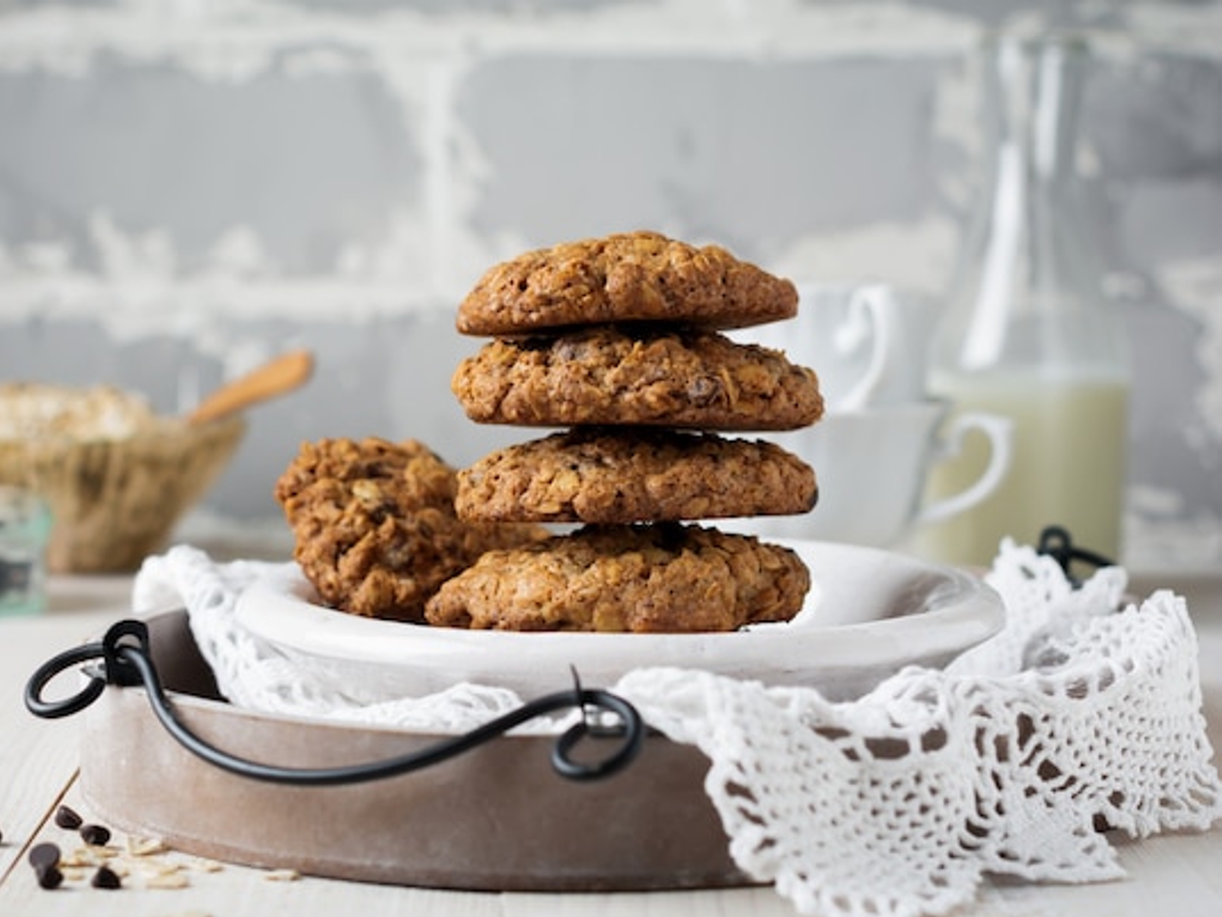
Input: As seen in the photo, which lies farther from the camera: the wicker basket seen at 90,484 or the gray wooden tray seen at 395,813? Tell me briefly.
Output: I'd go with the wicker basket.
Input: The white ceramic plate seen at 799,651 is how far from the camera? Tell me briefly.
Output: It's 24.9 inches away.
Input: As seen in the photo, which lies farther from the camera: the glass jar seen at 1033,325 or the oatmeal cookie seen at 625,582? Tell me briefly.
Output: The glass jar is farther.
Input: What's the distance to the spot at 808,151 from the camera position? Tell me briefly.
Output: About 49.2 inches from the camera.
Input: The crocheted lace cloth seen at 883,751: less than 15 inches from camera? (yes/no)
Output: no
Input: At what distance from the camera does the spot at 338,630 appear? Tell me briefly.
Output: Maybe 25.8 inches.
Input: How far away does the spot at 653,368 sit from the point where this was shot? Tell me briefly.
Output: It's about 25.9 inches away.
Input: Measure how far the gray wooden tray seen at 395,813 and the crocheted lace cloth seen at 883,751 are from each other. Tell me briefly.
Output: That's roughly 4.1 inches.
